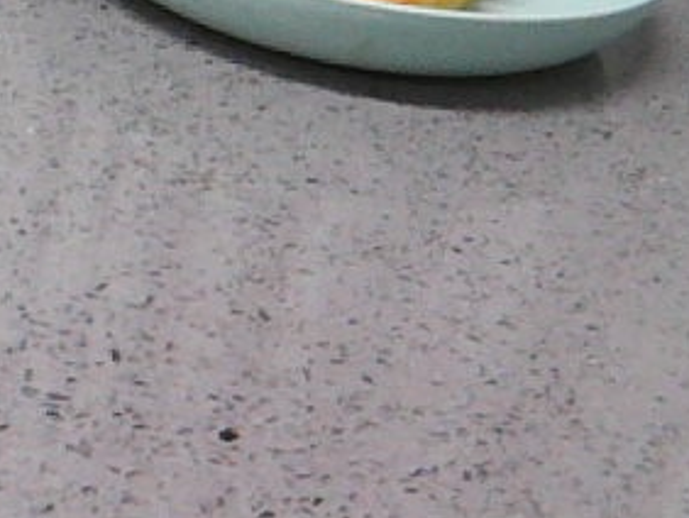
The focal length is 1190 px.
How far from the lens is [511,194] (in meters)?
0.30

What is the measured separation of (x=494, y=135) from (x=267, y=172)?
7.3 cm

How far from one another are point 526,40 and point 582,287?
0.282 feet

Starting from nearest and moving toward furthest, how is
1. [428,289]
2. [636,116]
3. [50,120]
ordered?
[428,289], [50,120], [636,116]

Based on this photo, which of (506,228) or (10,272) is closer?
(10,272)

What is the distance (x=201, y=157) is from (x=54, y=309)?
0.238ft

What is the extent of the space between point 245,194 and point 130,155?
0.095 ft

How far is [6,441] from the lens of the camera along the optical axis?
190 mm

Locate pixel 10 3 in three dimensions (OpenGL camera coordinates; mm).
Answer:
(-93, 71, -333)

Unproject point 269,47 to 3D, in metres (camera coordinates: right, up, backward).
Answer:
(-0.021, 0.057, -0.333)

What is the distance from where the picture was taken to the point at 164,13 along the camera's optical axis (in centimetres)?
34.9

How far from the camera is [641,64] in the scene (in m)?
0.39

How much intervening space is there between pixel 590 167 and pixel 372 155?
0.06 meters

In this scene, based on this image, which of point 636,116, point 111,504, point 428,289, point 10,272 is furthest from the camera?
point 636,116

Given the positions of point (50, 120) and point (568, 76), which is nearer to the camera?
point (50, 120)

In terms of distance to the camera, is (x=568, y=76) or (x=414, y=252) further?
(x=568, y=76)

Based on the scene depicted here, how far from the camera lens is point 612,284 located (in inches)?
10.84

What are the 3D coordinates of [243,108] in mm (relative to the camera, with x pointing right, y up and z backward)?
(-26, 38, -310)

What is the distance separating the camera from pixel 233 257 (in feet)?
0.82

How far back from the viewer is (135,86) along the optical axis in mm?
306

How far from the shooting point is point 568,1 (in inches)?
16.10

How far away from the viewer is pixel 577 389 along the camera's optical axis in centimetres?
23.8
